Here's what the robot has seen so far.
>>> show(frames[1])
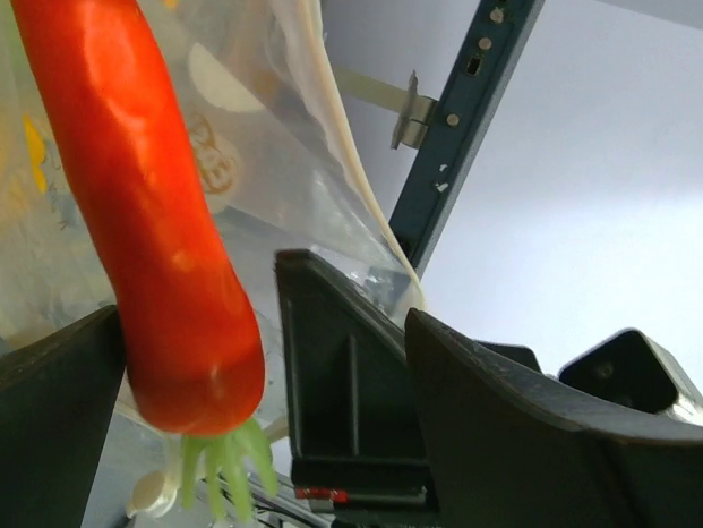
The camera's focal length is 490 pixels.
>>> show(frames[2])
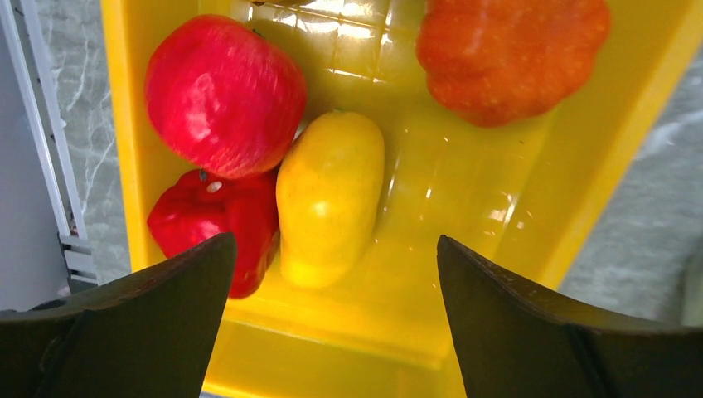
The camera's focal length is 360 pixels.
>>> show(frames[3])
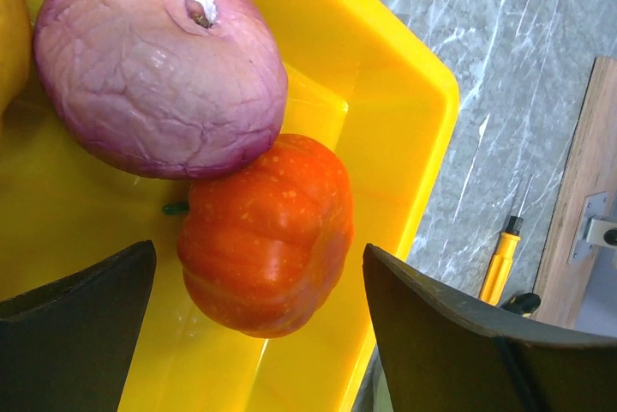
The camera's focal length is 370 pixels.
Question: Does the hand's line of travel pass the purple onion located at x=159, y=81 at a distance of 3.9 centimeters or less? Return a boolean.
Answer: false

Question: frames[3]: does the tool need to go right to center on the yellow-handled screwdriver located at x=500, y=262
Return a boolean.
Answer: true

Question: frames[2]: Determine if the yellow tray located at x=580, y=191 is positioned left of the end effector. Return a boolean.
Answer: false

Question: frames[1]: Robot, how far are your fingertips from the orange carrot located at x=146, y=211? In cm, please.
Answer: 5.2

